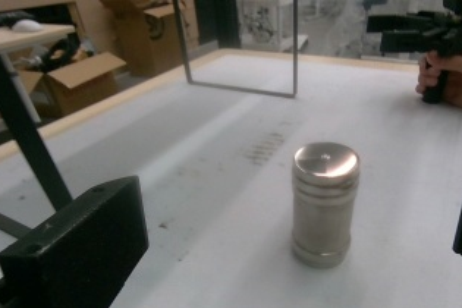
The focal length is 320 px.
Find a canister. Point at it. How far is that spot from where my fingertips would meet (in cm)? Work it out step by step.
Where the fingertips would meet: at (294, 197), depth: about 11.4 cm
Canister: at (324, 204), depth: about 19.0 cm
Ahead = object depth - fingertip depth = 19.0 - 11.4 = 7.6 cm
Right of the fingertips: about 2.5 cm
Down from the fingertips: about 0.9 cm
Distance = sqrt(ahead^2 + right^2 + down^2) = sqrt(7.6^2 + 2.5^2 + 0.9^2) = 8.1 cm
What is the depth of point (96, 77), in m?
2.072
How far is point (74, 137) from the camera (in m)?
0.400
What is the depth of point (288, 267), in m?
0.226
